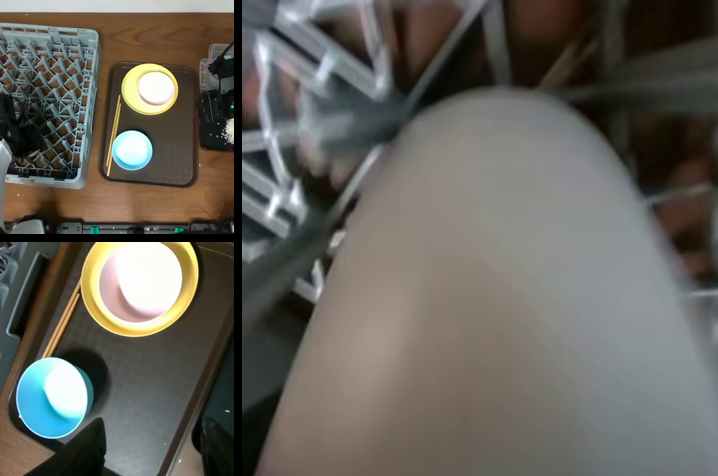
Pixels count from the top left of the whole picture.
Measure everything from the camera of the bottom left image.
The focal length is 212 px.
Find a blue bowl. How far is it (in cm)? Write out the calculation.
Pixel: (54, 398)
Edge pixels: (29, 428), (75, 366)
Size in pixels = √((75 − 29)² + (428 − 366)²) = 77 px
True size ≈ 12.0 cm
Distance = focal length × true size ÷ size in pixels = 212 × 12.0 ÷ 77 = 33.0 cm
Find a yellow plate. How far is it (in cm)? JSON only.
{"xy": [93, 304], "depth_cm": 33.9}
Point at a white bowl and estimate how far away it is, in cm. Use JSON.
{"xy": [140, 274], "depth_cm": 33.2}
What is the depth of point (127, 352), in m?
0.341
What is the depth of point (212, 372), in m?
0.312
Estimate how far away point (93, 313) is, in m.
0.335
